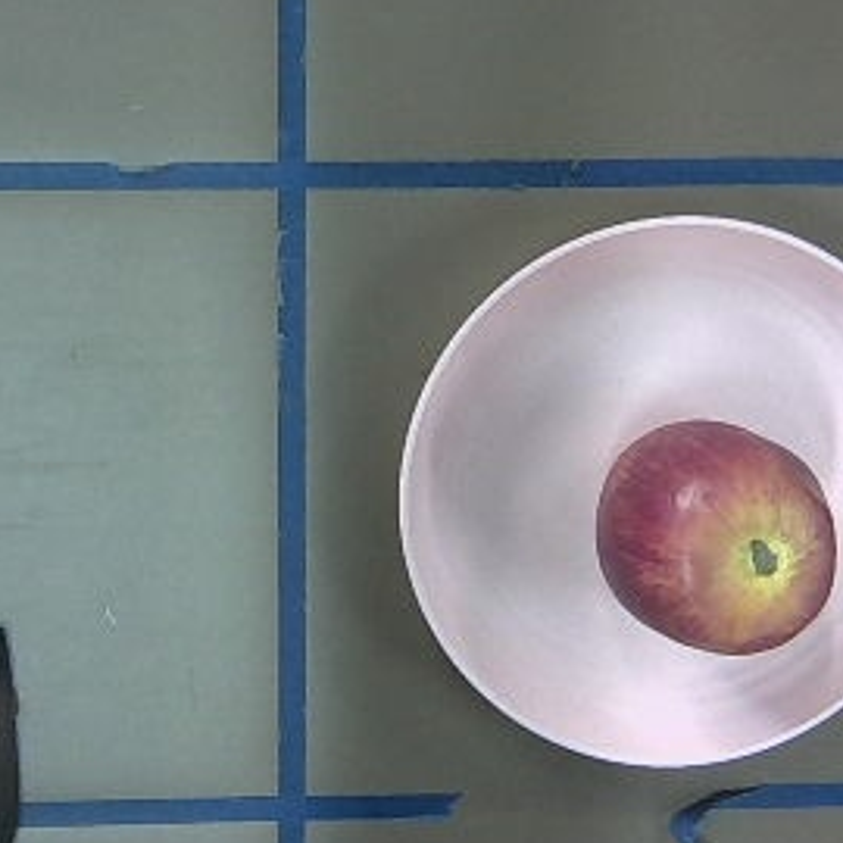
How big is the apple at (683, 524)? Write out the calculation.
Actual size ~ 7.8 cm
Edge pixels: (600, 497), (831, 574)
Size in the image = sqrt((831 - 600)**2 + (574 - 497)**2) = 243 px
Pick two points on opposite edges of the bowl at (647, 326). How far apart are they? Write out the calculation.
Actual size ~ 19.5 cm
Edge pixels: (519, 720), (835, 258)
Size in the image = sqrt((835 - 519)**2 + (720 - 258)**2) = 560 px
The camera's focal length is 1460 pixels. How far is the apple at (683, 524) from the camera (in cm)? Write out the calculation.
Distance = focal length * actual size / size in the image = 1460 * 7.8 / 243 = 46.9 cm
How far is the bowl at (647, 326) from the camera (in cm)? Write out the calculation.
Distance = focal length * actual size / size in the image = 1460 * 19.5 / 560 = 50.8 cm
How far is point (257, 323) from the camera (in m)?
0.520
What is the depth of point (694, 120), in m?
0.518
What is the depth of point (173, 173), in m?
0.511
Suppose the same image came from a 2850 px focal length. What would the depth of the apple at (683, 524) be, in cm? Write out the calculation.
Distance = focal length * actual size / size in the image = 2850 * 7.8 / 243 = 91.5 cm
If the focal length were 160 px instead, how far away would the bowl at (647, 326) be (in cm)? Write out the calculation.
Distance = focal length * actual size / size in the image = 160 * 19.5 / 560 = 5.6 cm
